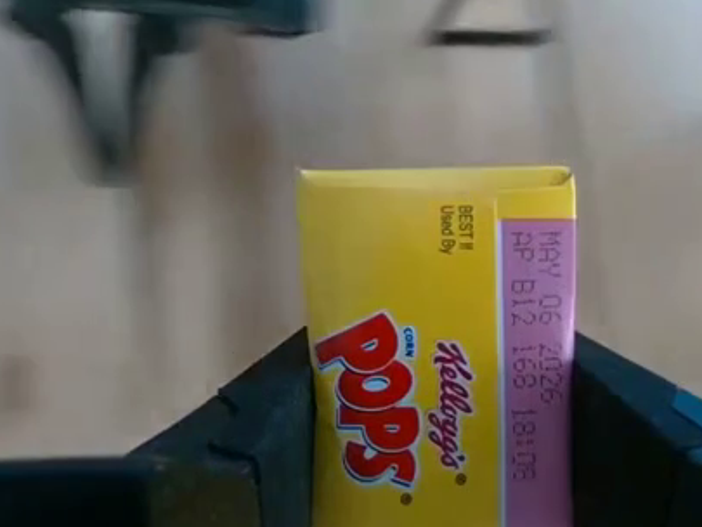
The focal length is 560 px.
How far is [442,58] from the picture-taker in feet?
1.263

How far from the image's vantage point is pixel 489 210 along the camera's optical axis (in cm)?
7.8

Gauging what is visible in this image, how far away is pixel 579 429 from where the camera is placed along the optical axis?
8.2 cm

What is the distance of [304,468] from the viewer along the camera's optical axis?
0.080 m

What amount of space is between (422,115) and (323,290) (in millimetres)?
318

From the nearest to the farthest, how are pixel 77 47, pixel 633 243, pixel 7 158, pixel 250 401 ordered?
pixel 250 401, pixel 77 47, pixel 7 158, pixel 633 243

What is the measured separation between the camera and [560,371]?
0.081 m

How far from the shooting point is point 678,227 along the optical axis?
0.401m

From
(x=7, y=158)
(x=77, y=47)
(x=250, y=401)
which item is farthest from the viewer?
(x=7, y=158)

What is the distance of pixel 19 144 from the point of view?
0.334 metres

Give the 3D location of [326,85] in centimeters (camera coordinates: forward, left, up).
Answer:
(36.9, 1.6, 11.8)

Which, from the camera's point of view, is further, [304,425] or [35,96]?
[35,96]

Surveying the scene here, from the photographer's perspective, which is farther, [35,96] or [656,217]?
[656,217]

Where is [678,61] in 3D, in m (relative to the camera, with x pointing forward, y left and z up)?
(0.417, -0.256, 0.157)

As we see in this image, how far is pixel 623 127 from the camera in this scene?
1.321ft

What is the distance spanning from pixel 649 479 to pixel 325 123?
0.328 metres

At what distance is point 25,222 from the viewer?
330mm

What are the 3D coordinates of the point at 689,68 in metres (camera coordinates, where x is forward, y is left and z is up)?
(0.418, -0.265, 0.153)

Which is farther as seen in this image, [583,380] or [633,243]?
[633,243]

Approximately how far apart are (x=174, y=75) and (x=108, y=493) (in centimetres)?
35.7

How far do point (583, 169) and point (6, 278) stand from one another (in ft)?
1.236

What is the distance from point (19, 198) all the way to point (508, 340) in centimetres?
33.4
